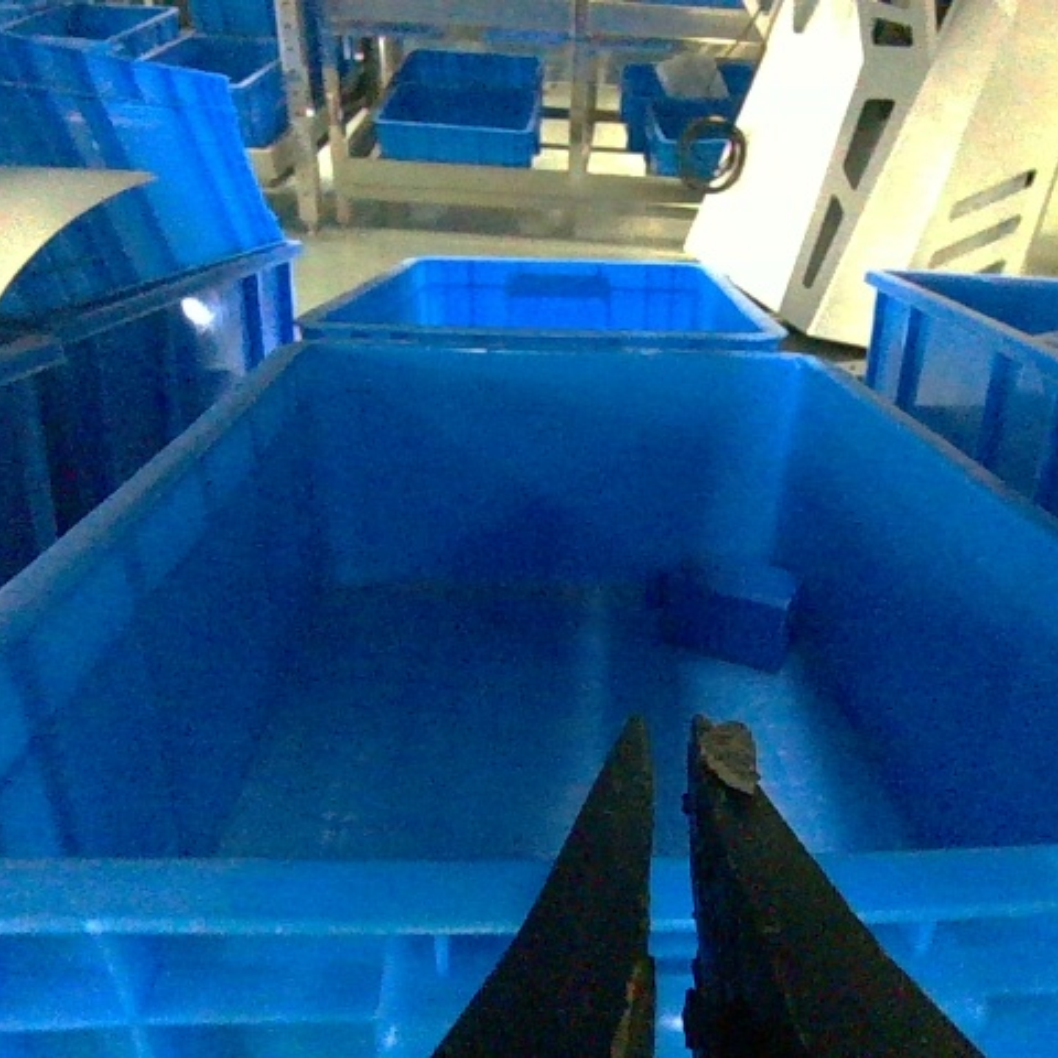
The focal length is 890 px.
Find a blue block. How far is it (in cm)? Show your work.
Pixel: (724, 607)
Endpoints: (657, 590), (790, 624)
Size in pixels = sqrt((790 - 657)^2 + (624 - 590)^2) = 137 px
Real size: about 7.8 cm
Depth = focal length * real size / size in pixels = 890 * 7.8 / 137 = 50.7 cm
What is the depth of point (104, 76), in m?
0.635
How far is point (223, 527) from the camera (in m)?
0.357
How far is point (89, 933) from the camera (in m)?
0.131
